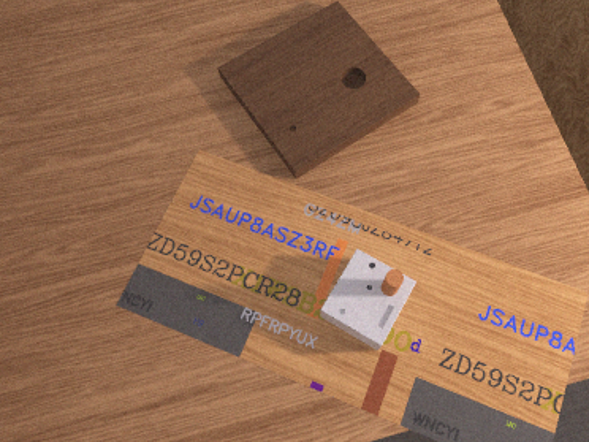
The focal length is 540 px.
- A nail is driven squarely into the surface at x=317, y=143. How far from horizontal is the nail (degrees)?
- About 90°.
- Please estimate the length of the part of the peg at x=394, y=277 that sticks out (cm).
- About 4.8 cm.
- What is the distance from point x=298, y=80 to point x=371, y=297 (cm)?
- About 32.8 cm.
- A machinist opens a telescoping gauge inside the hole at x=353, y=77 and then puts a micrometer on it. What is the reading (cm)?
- About 3.6 cm.
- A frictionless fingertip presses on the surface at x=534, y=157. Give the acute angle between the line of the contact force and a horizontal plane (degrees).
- About 90°.
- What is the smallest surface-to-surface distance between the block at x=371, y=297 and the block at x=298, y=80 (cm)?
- About 13.6 cm.
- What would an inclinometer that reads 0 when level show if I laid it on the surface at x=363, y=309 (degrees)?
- About 0°.
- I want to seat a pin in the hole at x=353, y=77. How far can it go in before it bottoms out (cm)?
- About 1.6 cm.
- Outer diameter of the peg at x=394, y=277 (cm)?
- About 2.0 cm.
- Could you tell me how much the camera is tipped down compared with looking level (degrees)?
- About 70°.
